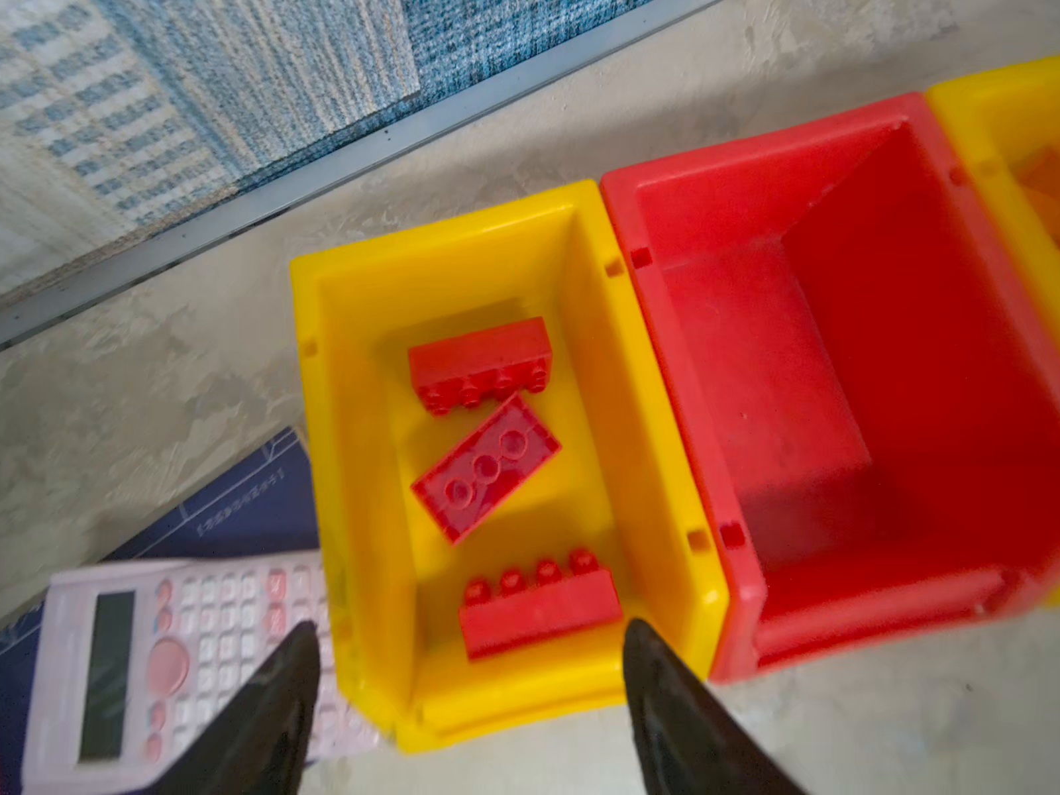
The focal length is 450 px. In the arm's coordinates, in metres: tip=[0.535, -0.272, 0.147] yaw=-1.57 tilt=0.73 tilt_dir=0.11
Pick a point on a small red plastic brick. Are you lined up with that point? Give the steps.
Small red plastic brick: pixel (469, 368)
Going straight down, the gripper lands at: (487, 569)
Offset right in the picture: about -0.006 m
Offset up in the picture: about 0.083 m
Picture right, in the arm's axes = (cos(yaw), sin(yaw)) = (cos(-1.57), sin(-1.57)) = (0.001, -1.000)
Picture up, in the arm's axes = (-sin(yaw), cos(yaw)) = (1.000, 0.001)
Move = offset right * picture right + offset up * picture up = -0.006 * (0.001, -1.000) + 0.083 * (1.000, 0.001) = (0.083, 0.006) m
New position = tip + move = (0.535, -0.272) + (0.083, 0.006) = (0.618, -0.266) m
Length of the move = sqrt(0.083^2 + 0.006^2) = 0.083 m
Lined up (within 0.02 m)? 0.083 >= 0.02, so no
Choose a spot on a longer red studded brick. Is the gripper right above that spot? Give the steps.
Longer red studded brick: pixel (540, 611)
Going straight down, the gripper lands at: (487, 569)
Offset right in the picture: about 0.022 m
Offset up in the picture: about -0.010 m
Picture right, in the arm's axes = (cos(yaw), sin(yaw)) = (cos(-1.57), sin(-1.57)) = (0.001, -1.000)
Picture up, in the arm's axes = (-sin(yaw), cos(yaw)) = (1.000, 0.001)
Move = offset right * picture right + offset up * picture up = 0.022 * (0.001, -1.000) + (-0.010) * (1.000, 0.001) = (-0.010, -0.022) m
New position = tip + move = (0.535, -0.272) + (-0.010, -0.022) = (0.525, -0.294) m
Length of the move = sqrt((-0.010)^2 + (-0.022)^2) = 0.024 m
Lined up (within 0.02 m)? 0.024 >= 0.02, so no
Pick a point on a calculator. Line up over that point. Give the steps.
Calculator: pixel (159, 633)
Going straight down, the gripper lands at: (487, 569)
Offset right in the picture: about -0.143 m
Offset up in the picture: about -0.023 m
Picture right, in the arm's axes = (cos(yaw), sin(yaw)) = (cos(-1.57), sin(-1.57)) = (0.001, -1.000)
Picture up, in the arm's axes = (-sin(yaw), cos(yaw)) = (1.000, 0.001)
Move = offset right * picture right + offset up * picture up = -0.143 * (0.001, -1.000) + (-0.023) * (1.000, 0.001) = (-0.023, 0.143) m
New position = tip + move = (0.535, -0.272) + (-0.023, 0.143) = (0.512, -0.129) m
Length of the move = sqrt((-0.023)^2 + 0.143^2) = 0.145 m
Lined up before the move (within 0.02 m)? 0.145 >= 0.02, so no
